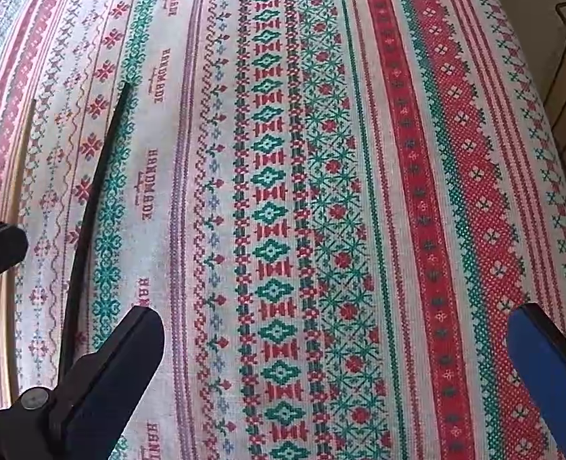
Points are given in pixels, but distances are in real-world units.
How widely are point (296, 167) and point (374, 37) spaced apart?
3.32 inches

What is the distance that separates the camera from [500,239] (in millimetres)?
153

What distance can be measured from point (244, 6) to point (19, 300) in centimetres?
22.8

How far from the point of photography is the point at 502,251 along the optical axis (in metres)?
0.152

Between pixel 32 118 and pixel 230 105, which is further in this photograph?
pixel 32 118

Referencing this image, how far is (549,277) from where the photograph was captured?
0.144 m

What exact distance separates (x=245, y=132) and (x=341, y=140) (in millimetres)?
49

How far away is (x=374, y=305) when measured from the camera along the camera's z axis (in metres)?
0.164

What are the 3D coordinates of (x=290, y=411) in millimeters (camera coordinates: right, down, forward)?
(1, 75, 162)

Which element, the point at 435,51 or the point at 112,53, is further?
the point at 112,53

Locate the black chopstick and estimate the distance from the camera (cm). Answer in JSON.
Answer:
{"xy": [91, 202], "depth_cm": 21.8}

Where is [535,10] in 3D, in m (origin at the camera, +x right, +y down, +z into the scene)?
(0.381, -0.334, 0.488)

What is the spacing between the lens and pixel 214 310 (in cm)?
18.3

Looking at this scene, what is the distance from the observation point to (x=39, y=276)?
21.6 centimetres

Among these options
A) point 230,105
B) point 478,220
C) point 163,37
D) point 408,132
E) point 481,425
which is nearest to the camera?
point 481,425

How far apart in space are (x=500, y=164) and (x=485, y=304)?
2.46 inches

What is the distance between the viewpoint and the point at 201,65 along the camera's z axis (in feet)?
0.740

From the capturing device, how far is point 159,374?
0.181 metres
